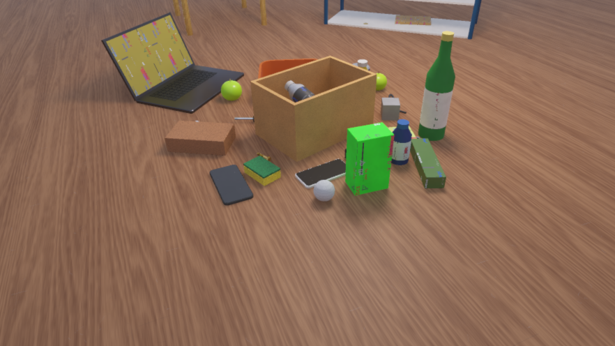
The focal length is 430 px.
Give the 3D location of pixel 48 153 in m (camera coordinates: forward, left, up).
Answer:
(1.232, 0.741, 0.057)

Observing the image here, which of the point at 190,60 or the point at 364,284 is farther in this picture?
the point at 190,60

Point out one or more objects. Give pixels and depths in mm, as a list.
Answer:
- phone [231,185]: 1077 mm
- bottle [401,143]: 1110 mm
- box [201,137]: 1196 mm

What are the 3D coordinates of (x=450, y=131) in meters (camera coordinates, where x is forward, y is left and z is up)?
(1.291, -0.431, 0.125)

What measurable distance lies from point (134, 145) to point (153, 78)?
398 mm

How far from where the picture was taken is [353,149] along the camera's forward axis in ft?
3.249

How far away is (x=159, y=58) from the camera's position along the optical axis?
1.585m

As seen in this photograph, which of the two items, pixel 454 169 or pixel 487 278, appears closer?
pixel 487 278

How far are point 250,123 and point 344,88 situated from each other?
1.130ft

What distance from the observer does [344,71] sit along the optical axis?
1314 millimetres

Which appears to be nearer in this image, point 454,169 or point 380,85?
point 454,169

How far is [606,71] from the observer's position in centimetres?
164.2

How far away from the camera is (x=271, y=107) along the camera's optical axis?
1.166 m

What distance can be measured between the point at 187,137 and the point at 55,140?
0.432 m

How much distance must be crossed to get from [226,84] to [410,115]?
618 mm

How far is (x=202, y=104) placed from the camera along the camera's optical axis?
4.769 ft

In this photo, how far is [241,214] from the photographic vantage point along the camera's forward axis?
3.271 feet

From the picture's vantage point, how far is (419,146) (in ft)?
3.800
